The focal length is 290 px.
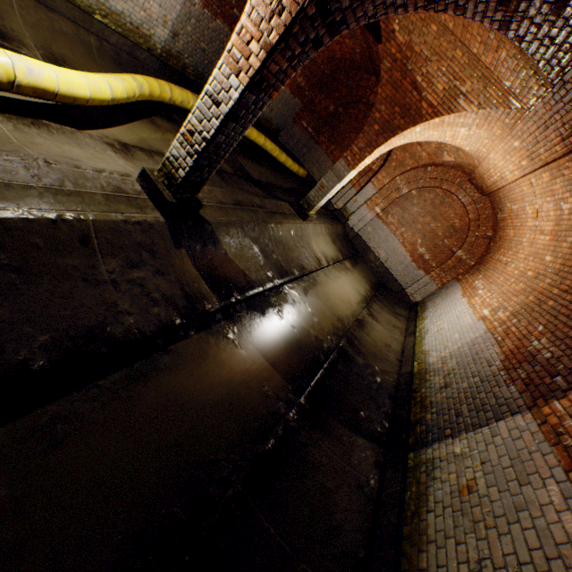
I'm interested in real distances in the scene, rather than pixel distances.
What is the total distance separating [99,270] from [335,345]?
447 centimetres

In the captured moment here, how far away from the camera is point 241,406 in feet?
11.1

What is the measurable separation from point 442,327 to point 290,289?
4.19 metres

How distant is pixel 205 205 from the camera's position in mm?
4699

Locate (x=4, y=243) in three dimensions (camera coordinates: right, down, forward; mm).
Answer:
(-2226, -335, 2258)

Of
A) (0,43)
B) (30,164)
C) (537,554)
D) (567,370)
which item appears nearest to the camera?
(537,554)

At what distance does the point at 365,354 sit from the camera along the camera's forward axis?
20.7 feet

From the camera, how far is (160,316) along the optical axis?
10.4 ft

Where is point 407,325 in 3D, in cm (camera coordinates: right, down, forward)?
(387, 127, 915)

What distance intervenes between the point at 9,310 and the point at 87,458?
1265 mm

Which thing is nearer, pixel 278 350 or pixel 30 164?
pixel 30 164

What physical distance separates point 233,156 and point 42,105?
529 cm

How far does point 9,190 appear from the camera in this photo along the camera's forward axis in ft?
8.02

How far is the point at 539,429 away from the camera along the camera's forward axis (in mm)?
2855

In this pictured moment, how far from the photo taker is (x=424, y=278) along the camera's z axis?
458 inches

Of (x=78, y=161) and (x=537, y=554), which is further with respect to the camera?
(x=78, y=161)

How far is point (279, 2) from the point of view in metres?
2.64

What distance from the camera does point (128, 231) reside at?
3.22 m

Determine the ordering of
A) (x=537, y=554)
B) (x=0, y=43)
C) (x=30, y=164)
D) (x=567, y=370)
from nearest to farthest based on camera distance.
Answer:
(x=537, y=554) < (x=30, y=164) < (x=567, y=370) < (x=0, y=43)

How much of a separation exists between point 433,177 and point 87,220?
1138 centimetres

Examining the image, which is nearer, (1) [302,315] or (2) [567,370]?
(2) [567,370]

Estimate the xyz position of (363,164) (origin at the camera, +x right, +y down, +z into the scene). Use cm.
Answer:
(201, -317, 743)

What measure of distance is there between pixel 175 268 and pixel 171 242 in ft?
1.15
